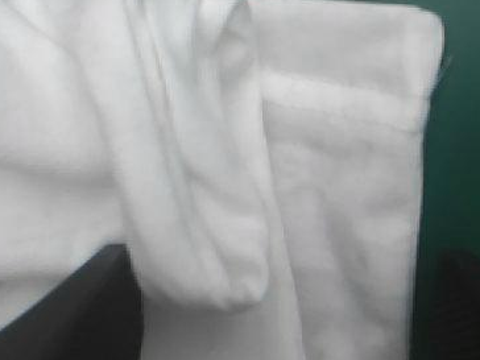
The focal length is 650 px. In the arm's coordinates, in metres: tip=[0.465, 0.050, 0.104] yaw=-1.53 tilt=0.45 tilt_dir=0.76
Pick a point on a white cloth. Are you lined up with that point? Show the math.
White cloth: at (53, 112)
Where the gripper would land: (308, 272)
Error right in the image: about -0.043 m
Error up in the image: about 0.033 m
Image right, in the arm's axes = (cos(yaw), sin(yaw)) = (cos(-1.53), sin(-1.53)) = (0.041, -0.999)
Image up, in the arm's axes = (-sin(yaw), cos(yaw)) = (0.999, 0.041)
Move = error right * image right + error up * image up = -0.043 * (0.041, -0.999) + 0.033 * (0.999, 0.041) = (0.031, 0.044) m
Goal = tip + move = (0.465, 0.050) + (0.031, 0.044) = (0.496, 0.094) m
Length of the move = sqrt(0.031^2 + 0.044^2) = 0.054 m
Lined up (within 0.02 m)? 0.054 >= 0.02, so no
